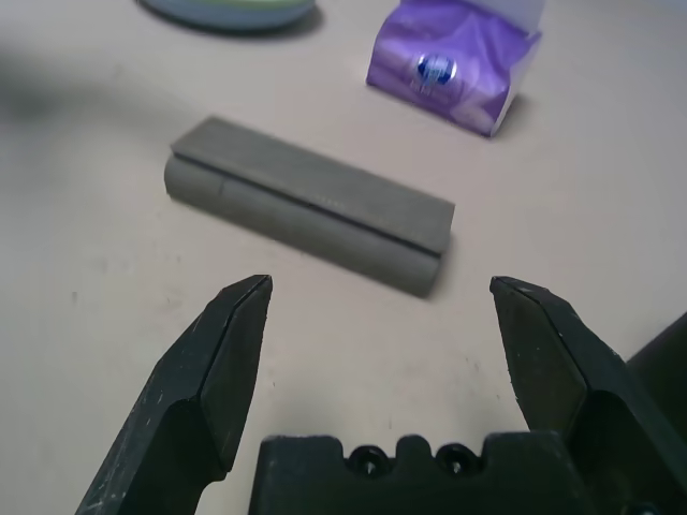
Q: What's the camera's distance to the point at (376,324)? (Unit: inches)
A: It's roughly 7.9 inches from the lens.
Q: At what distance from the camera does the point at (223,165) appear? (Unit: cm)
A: Roughly 21.4 centimeters from the viewpoint.
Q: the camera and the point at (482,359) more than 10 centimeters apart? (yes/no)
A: yes
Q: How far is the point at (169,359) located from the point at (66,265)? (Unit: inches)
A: ~5.6 inches
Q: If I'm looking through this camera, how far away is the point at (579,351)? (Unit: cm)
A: I'd estimate 8.4 centimeters.
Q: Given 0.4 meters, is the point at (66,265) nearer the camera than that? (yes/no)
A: yes
